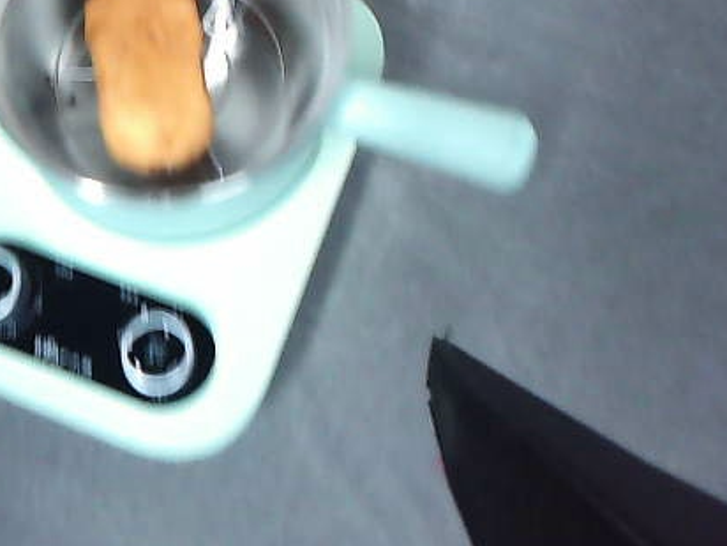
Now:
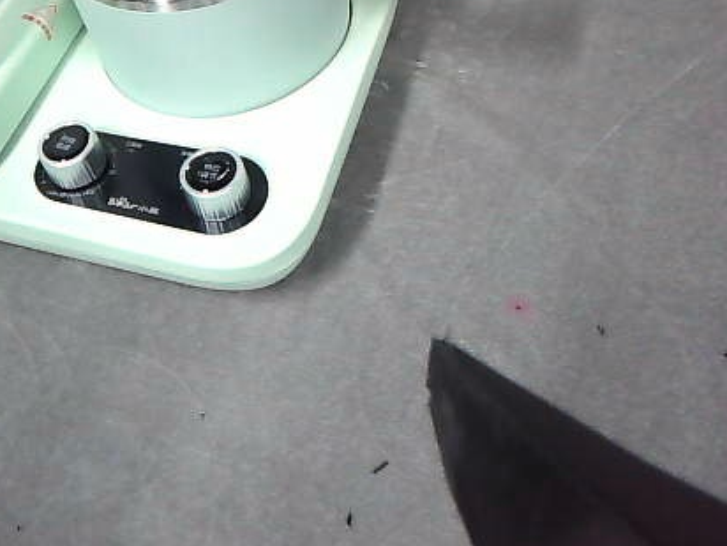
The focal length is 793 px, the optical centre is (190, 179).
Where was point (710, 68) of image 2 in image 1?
[675, 205]
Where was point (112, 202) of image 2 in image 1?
[37, 344]
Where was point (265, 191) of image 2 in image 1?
[212, 356]
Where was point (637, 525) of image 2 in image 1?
on the gripper
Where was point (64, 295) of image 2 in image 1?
out of view
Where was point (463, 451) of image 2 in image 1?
on the gripper
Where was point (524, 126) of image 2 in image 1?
[481, 248]
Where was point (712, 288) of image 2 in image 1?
hidden
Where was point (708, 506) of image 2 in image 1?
on the gripper
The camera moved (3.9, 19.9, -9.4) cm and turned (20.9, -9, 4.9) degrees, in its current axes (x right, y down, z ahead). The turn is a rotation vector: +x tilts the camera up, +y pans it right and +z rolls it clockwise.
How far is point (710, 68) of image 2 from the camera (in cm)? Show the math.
Same point in image 1: (675, 205)
Lens distortion: small
Without the rotation = (675, 205) rotated by (-20.9, 9, -4.9) degrees = (931, 477)
Shift in y = 477 - 68 = 409 px
Pixels from centre = 477 - 179 = 298 px
Depth = (focal length * move down - pixels from centre * move ahead) / shift = (793 * 19.9 - 298 * (-9.4)) / 409 = (15780.7 - (-2801.2)) / 409 = 18581.9 / 409 = 45.4 cm
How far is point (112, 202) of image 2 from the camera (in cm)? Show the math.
Same point in image 1: (37, 344)
Lens distortion: small
Without the rotation = (37, 344) rotated by (-20.9, 9, -4.9) degrees = (181, 690)
Shift in y = 690 - 202 = 488 px
Pixels from centre = 690 - 179 = 511 px
Depth = (focal length * move down - pixels from centre * move ahead) / shift = (793 * 19.9 - 511 * (-9.4)) / 488 = (15780.7 - (-4803.4)) / 488 = 20584.1 / 488 = 42.2 cm
